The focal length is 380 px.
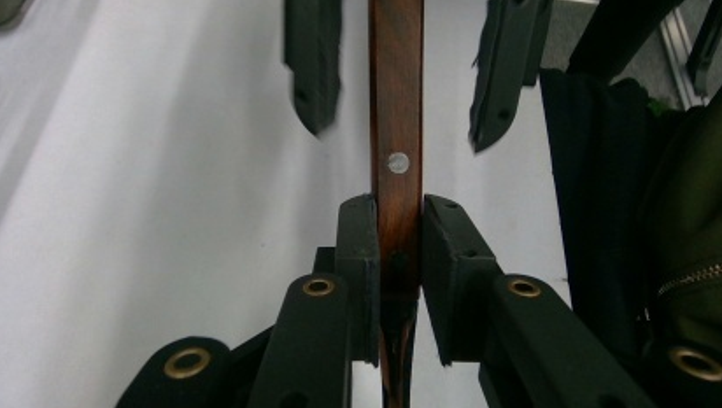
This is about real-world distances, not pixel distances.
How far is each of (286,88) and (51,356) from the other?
0.474 feet

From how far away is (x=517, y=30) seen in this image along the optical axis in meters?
0.09

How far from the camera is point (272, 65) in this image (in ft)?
0.63

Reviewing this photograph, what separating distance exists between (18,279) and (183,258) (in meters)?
0.06

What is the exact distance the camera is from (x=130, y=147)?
170mm

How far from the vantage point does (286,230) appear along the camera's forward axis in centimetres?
16.2

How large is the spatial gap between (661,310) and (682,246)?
37 millimetres

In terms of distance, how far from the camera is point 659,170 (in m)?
0.24

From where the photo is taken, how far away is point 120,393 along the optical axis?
13.6cm

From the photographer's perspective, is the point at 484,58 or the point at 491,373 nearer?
the point at 491,373

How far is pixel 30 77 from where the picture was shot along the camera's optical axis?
0.18 meters

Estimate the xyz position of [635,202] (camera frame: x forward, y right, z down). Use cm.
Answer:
(24.1, 17.6, -0.1)

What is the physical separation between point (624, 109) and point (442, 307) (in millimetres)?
282

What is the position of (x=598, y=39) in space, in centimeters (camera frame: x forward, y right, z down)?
(37.0, 23.5, -16.3)

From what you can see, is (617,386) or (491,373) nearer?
(617,386)

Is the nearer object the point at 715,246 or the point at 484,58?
the point at 484,58

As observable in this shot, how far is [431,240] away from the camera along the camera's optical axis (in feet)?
0.28

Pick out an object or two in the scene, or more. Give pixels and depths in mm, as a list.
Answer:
- handle (396,98): 91 mm
